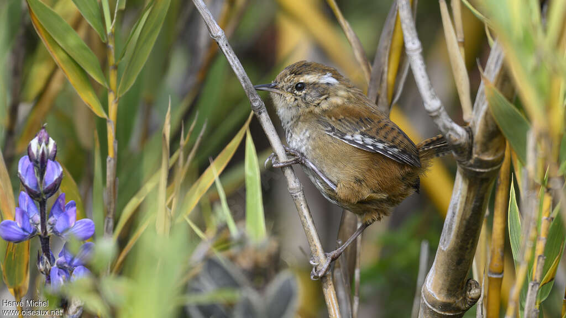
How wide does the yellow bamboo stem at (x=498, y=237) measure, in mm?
Roughly 7 mm.
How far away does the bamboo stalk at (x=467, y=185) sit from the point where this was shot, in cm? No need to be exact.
39 cm, roughly.
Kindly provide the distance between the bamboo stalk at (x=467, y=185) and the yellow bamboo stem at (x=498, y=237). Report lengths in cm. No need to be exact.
Close to 8 cm.
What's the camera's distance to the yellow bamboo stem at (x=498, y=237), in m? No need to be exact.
Roughly 0.46 m.
